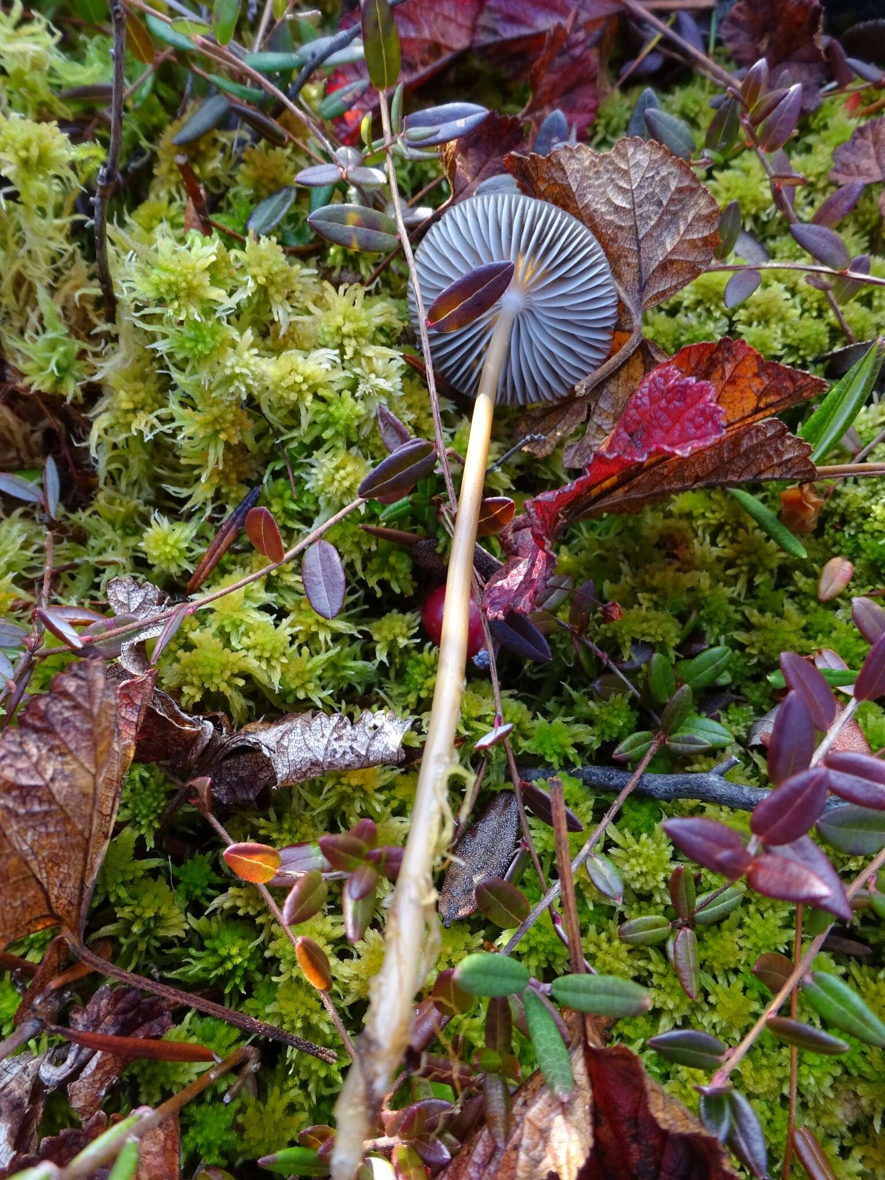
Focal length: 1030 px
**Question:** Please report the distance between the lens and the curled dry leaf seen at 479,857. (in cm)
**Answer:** 11.8 cm

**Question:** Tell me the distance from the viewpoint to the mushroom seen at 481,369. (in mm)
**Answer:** 137 mm

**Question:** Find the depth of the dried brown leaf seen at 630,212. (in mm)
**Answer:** 133 mm

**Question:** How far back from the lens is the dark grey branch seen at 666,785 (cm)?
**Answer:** 12.0 cm

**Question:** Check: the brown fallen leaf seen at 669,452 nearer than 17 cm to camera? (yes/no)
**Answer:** Yes

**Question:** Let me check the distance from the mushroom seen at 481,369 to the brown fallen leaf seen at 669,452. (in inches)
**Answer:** 1.3 in

